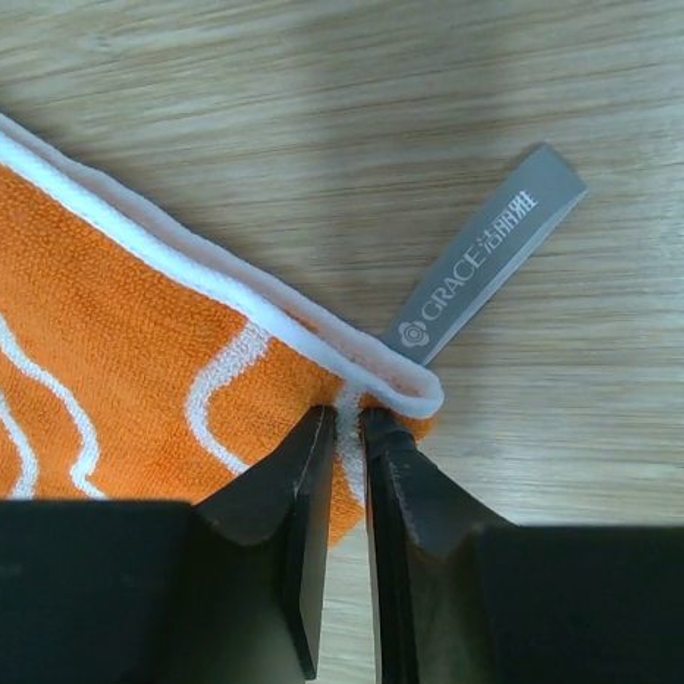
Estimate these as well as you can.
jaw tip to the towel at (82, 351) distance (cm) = 7.2
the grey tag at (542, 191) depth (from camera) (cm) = 11.2
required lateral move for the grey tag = right
